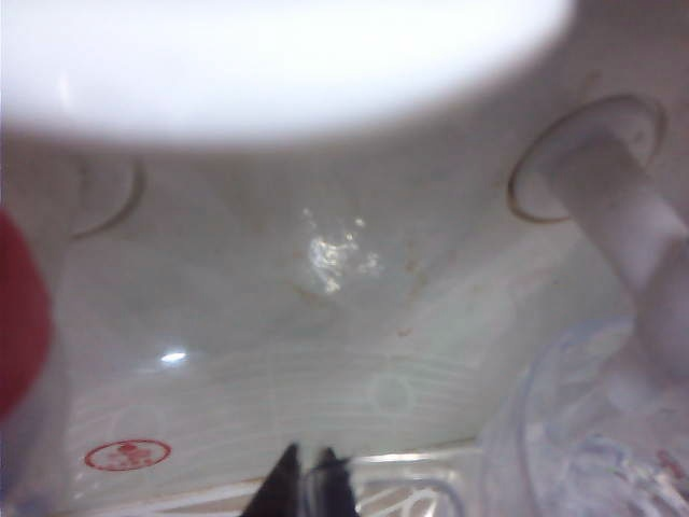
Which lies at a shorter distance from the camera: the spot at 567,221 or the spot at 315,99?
The spot at 315,99
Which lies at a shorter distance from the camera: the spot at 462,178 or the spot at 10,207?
The spot at 10,207
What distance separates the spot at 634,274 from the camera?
3.4 in
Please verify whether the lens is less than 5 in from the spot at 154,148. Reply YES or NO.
YES
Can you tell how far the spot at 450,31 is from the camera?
3.0 in
